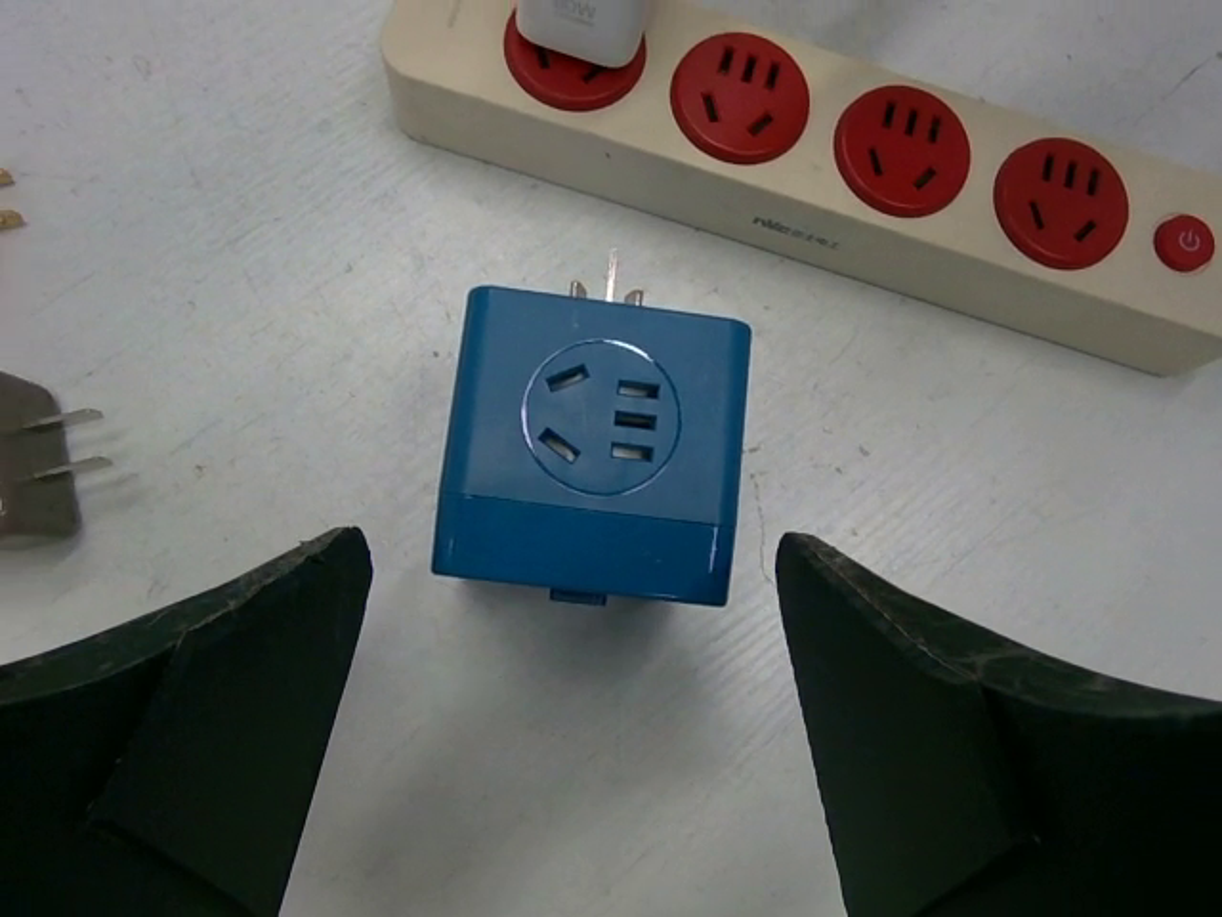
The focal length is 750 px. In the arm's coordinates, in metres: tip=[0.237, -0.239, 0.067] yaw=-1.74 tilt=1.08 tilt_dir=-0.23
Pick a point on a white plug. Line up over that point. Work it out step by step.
White plug: pixel (600, 33)
Going straight down, the gripper lands at: (569, 550)
Error right in the image ≈ 0.006 m
Error up in the image ≈ 0.123 m
Image right, in the arm's axes = (cos(yaw), sin(yaw)) = (cos(-1.74), sin(-1.74)) = (-0.168, -0.986)
Image up, in the arm's axes = (-sin(yaw), cos(yaw)) = (0.986, -0.168)
Move = error right × image right + error up × image up = 0.006 × (-0.168, -0.986) + 0.123 × (0.986, -0.168) = (0.120, -0.027) m
Goal = tip + move = (0.237, -0.239) + (0.120, -0.027) = (0.357, -0.266) m
Distance to move = √(0.120² + (-0.027)²) = 0.123 m
Lined up before the move (within 0.02 m)? 0.123 ≥ 0.02, so no
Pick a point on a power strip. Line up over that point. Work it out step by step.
Power strip: pixel (1089, 258)
Going straight down, the gripper lands at: (569, 550)
Error right in the image ≈ 0.137 m
Error up in the image ≈ 0.079 m
Image right, in the arm's axes = (cos(yaw), sin(yaw)) = (cos(-1.74), sin(-1.74)) = (-0.168, -0.986)
Image up, in the arm's axes = (-sin(yaw), cos(yaw)) = (0.986, -0.168)
Move = error right × image right + error up × image up = 0.137 × (-0.168, -0.986) + 0.079 × (0.986, -0.168) = (0.055, -0.148) m
Goal = tip + move = (0.237, -0.239) + (0.055, -0.148) = (0.292, -0.387) m
Distance to move = √(0.055² + (-0.148)²) = 0.158 m
Lined up before the move (within 0.02 m)? 0.158 ≥ 0.02, so no
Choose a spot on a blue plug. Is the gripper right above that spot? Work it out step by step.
Blue plug: pixel (592, 472)
Going straight down, the gripper lands at: (569, 550)
Error right in the image ≈ 0.005 m
Error up in the image ≈ 0.015 m
Image right, in the arm's axes = (cos(yaw), sin(yaw)) = (cos(-1.74), sin(-1.74)) = (-0.168, -0.986)
Image up, in the arm's axes = (-sin(yaw), cos(yaw)) = (0.986, -0.168)
Move = error right × image right + error up × image up = 0.005 × (-0.168, -0.986) + 0.015 × (0.986, -0.168) = (0.014, -0.007) m
Goal = tip + move = (0.237, -0.239) + (0.014, -0.007) = (0.251, -0.246) m
Distance to move = √(0.014² + (-0.007)²) = 0.016 m
Lined up (within 0.02 m)? 0.016 < 0.02, so yes
